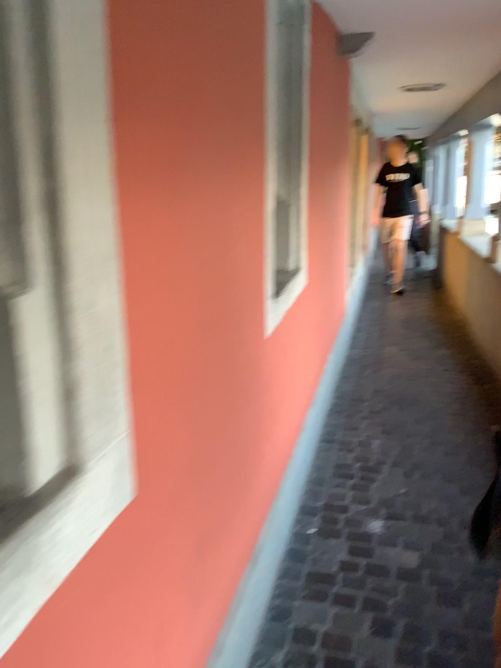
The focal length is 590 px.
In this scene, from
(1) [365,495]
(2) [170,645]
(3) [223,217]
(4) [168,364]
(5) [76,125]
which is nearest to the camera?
(5) [76,125]

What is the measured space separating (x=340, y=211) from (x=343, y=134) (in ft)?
1.51

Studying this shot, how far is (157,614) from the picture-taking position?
1082 millimetres

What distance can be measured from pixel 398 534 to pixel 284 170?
1.51 metres

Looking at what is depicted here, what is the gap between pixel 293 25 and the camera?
226 cm

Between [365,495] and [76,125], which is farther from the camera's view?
[365,495]

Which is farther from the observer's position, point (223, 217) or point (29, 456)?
point (223, 217)

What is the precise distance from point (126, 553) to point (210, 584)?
52 cm

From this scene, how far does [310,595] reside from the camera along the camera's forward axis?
1992mm

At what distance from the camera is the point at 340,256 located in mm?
3906

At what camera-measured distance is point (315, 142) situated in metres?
3.28

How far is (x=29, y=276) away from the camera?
0.69m

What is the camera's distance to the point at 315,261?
3.37 meters

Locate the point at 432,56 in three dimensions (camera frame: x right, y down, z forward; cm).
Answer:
(118, -180, 383)

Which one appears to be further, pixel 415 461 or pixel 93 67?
pixel 415 461

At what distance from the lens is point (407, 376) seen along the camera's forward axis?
4.14 m

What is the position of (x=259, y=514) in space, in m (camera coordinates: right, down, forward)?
(0.03, 0.58, 1.90)

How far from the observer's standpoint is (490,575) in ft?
6.60

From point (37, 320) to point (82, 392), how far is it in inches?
4.8

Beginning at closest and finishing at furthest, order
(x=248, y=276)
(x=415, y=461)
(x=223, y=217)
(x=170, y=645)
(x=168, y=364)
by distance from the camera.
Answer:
(x=168, y=364) → (x=170, y=645) → (x=223, y=217) → (x=248, y=276) → (x=415, y=461)

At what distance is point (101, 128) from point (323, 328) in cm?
284

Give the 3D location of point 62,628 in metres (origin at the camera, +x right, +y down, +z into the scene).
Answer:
(-0.25, 0.39, 0.78)

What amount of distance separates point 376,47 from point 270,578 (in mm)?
3036
